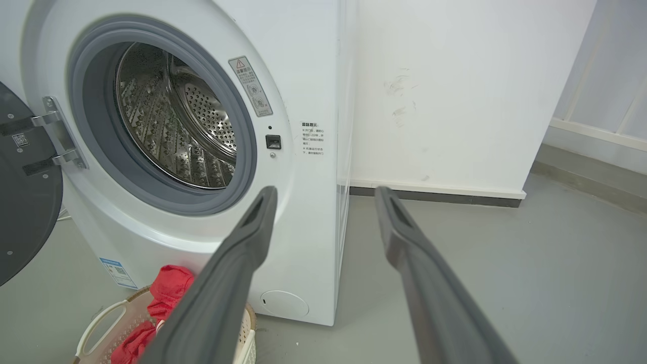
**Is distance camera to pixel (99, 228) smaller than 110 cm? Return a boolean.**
true

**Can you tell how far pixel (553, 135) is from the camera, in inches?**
roughly 46.2 in

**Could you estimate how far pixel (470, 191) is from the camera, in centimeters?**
roughly 97.9 cm

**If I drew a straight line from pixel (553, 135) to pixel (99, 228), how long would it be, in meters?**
roughly 1.777 m

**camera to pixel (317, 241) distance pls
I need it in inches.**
roughly 17.6 in

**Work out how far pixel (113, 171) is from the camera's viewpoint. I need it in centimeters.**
roughly 47.7 cm

